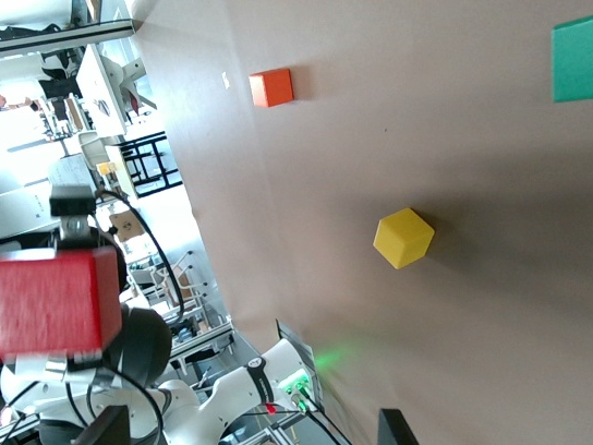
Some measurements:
<question>The yellow block near x=403, y=235 is the target. Which way does the orange block near x=273, y=87 have to move in the image to reach it, right or left? Return JSON.</question>
<answer>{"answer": "right"}</answer>
<question>To land on the yellow block near x=403, y=235, should the orange block near x=273, y=87 move up or down on screen? Return JSON.</question>
<answer>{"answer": "down"}</answer>
<question>Based on the image, is the yellow block near x=403, y=235 less than 0.18 metres across? Return JSON.</question>
<answer>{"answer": true}</answer>
<question>Does the cube near x=592, y=46 need to be pushed right or left to be horizontally centred in the photo? Return JSON.</question>
<answer>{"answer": "left"}</answer>
<question>Compared with the orange block near x=273, y=87, is the cube near x=592, y=46 farther from the camera or closer to it? Return JSON.</question>
<answer>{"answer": "closer"}</answer>
<question>Would the orange block near x=273, y=87 turn out too wide for fingers spreading to 0.029 metres? Return JSON.</question>
<answer>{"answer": true}</answer>
<question>Down or up: in the picture, where is the yellow block near x=403, y=235 compared with the cube near x=592, y=46? Return JSON.</question>
<answer>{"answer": "down"}</answer>
<question>is the cube near x=592, y=46 closer to the camera than the yellow block near x=403, y=235 or farther? one word please
Return JSON.</question>
<answer>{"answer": "closer"}</answer>
